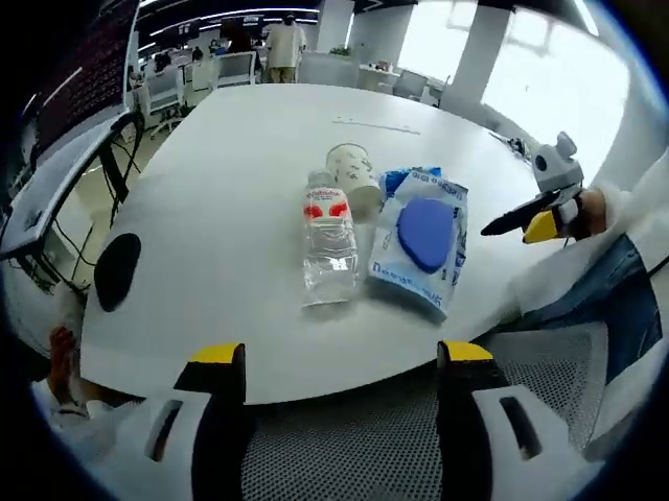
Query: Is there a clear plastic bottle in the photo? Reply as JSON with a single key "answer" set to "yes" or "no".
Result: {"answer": "yes"}
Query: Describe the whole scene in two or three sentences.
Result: A clear bottle with a red and white label, a patterned paper cup and a packet with a blue shape on it sit near the middle of a white table. Black and yellow gripper tips are at the bottom, and someone's hand holds another device on the right. Behind the table is a bright office with chairs, large windows and a person standing with their back to the camera.
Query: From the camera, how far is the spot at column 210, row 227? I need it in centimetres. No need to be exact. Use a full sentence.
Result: The photo places the spot at column 210, row 227 at a depth of 25 centimetres.
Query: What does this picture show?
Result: It shows a wide-angle view of a white table in an office, with a few everyday items on it and gripper parts along the bottom edge.
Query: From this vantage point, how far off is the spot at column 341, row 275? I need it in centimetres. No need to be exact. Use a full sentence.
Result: The camera is separated from the spot at column 341, row 275 by 21 centimetres.
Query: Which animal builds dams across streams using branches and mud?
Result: The beaver
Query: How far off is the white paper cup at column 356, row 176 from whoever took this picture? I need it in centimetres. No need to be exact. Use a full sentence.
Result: The distance from the camera to the white paper cup at column 356, row 176 comes out to 27 centimetres.
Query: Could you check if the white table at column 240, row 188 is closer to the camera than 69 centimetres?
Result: Yes.
